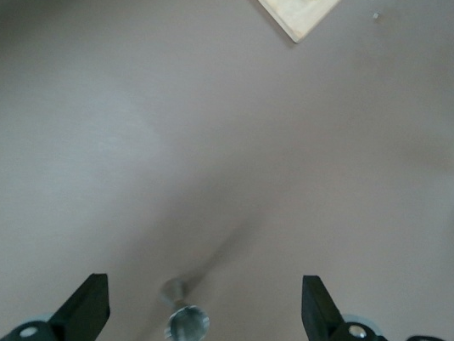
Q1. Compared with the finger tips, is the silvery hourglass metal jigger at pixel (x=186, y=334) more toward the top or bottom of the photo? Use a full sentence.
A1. The silvery hourglass metal jigger at pixel (x=186, y=334) is closer to the bottom edge than the finger tips.

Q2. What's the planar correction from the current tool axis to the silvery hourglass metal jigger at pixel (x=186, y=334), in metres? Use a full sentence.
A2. To center the silvery hourglass metal jigger at pixel (x=186, y=334) on the tool axis, the gripper moves 0.040 metres left and 0.170 metres down.

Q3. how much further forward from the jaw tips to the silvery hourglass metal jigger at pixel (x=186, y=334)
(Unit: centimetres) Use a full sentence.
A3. Counting only the direction the gripper points, the silvery hourglass metal jigger at pixel (x=186, y=334) is ahead of the jaw tips by 21.2 centimetres.

